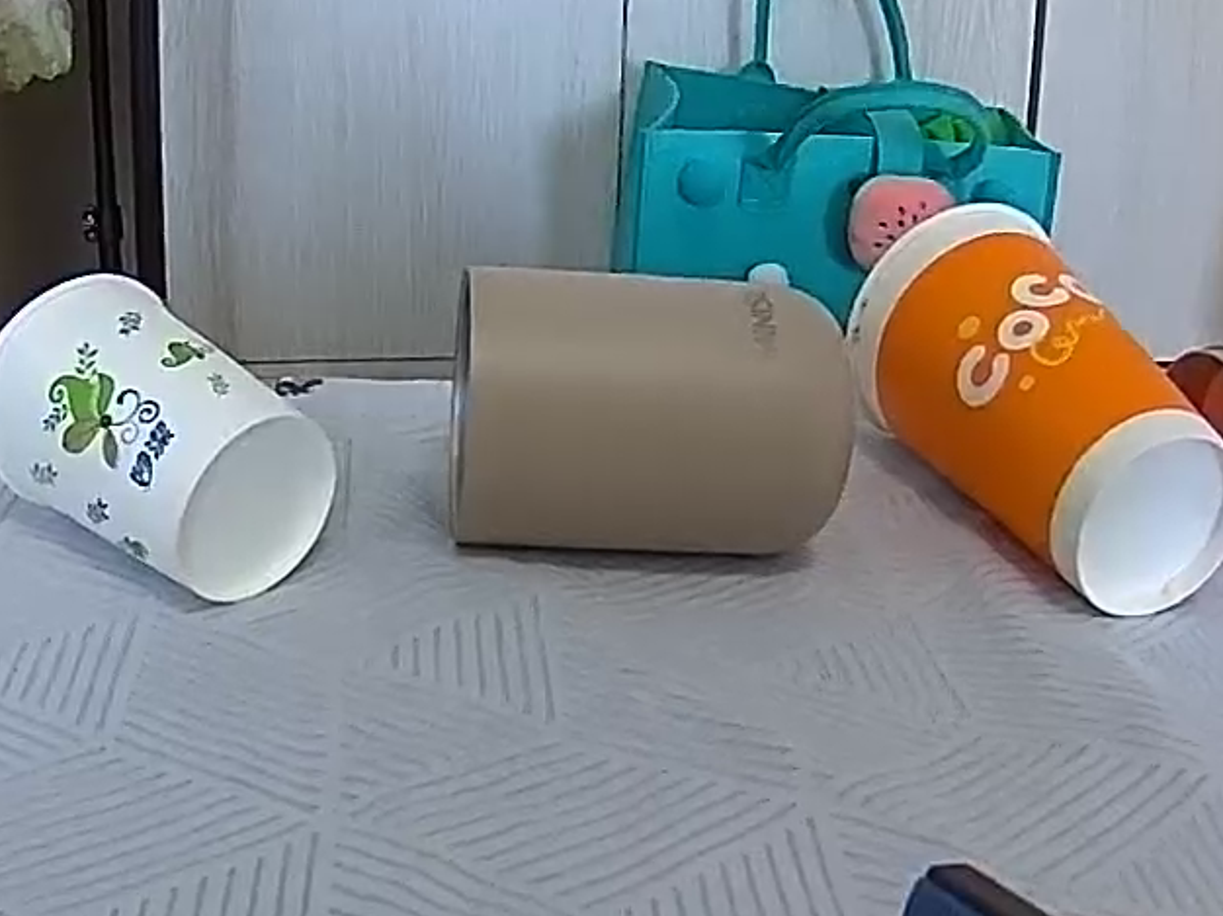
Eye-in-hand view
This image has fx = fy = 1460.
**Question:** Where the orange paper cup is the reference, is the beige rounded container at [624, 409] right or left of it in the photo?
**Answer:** left

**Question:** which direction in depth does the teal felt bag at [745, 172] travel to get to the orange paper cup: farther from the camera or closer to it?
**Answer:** closer

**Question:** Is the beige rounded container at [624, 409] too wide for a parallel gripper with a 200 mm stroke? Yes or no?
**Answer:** No

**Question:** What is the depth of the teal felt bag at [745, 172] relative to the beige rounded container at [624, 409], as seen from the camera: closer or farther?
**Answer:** farther

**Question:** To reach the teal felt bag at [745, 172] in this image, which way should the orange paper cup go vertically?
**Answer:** up

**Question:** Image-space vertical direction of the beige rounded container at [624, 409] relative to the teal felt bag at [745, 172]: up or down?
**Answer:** down

